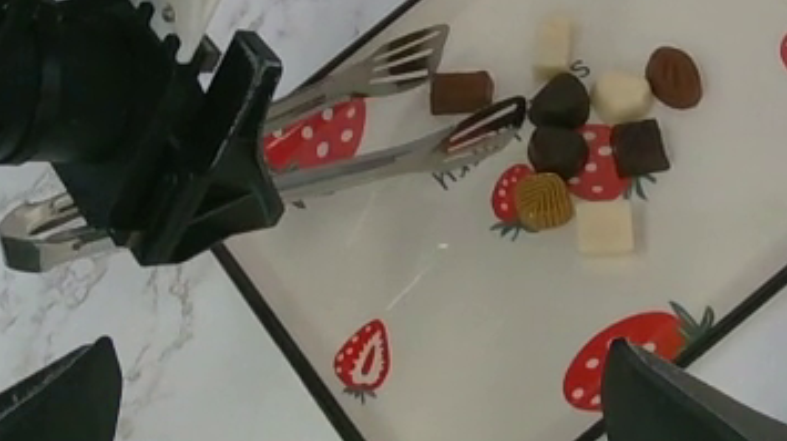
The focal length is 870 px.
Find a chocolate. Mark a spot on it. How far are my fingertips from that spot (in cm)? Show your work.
Where the fingertips would meet: at (355, 367), depth ≈ 14.9 cm
Chocolate: at (559, 105), depth ≈ 47.0 cm
Ahead = object depth - fingertip depth = 47.0 - 14.9 = 32.1 cm
Right of the fingertips ≈ 10.7 cm
Down from the fingertips ≈ -9.7 cm
Total distance = √(ahead² + right² + down²) = √(32.1² + 10.7² + (-9.7)²) = 35.2 cm
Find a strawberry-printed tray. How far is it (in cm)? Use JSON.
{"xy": [446, 331], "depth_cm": 45.5}
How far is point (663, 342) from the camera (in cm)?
42.1
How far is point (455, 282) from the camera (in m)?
0.464
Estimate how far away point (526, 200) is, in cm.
45.5
